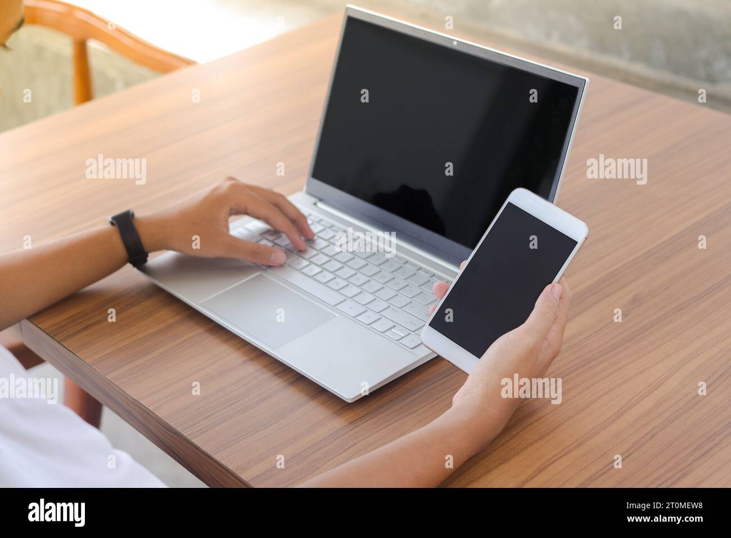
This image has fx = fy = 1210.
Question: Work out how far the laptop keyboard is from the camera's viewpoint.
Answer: I'd estimate 115.4 cm.

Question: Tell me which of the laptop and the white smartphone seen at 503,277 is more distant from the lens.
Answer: The laptop is further.

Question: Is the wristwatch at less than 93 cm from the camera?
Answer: no

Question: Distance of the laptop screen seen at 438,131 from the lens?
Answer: Approximately 118.0 cm.

